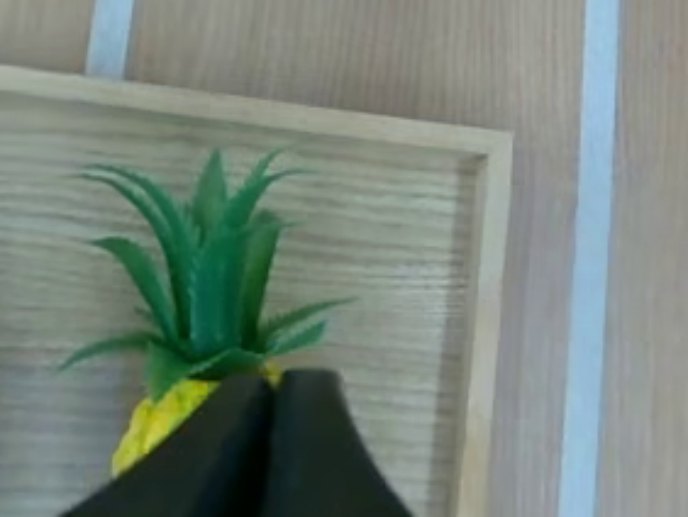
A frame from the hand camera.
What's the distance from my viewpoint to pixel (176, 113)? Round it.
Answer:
Roughly 28 centimeters
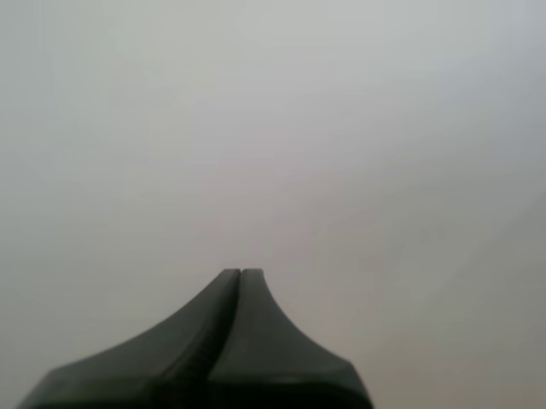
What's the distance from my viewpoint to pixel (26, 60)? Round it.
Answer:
Roughly 39 centimeters
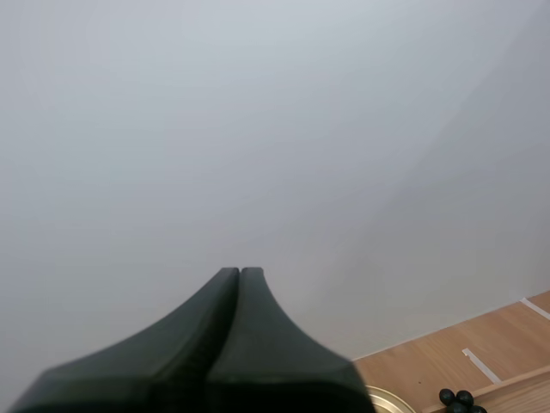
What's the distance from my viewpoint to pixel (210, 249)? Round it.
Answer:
Roughly 50 centimeters
